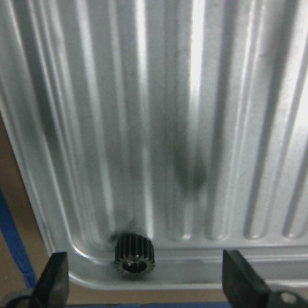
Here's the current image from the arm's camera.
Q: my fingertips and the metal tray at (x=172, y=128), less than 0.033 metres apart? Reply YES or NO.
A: NO
